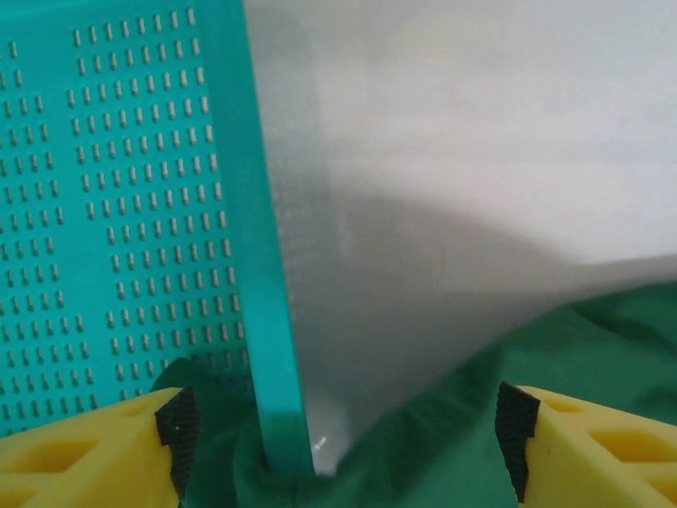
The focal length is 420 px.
I need the image direction: is the green cloth at pixel (605, 349) up or down from the basket at pixel (142, 259) in this shot?
Down.
The gripper should back off from the green cloth at pixel (605, 349); which way should it move sideways?
Left.
Answer right or left: where is the green cloth at pixel (605, 349) relative to the basket at pixel (142, 259) in the photo?
Right.
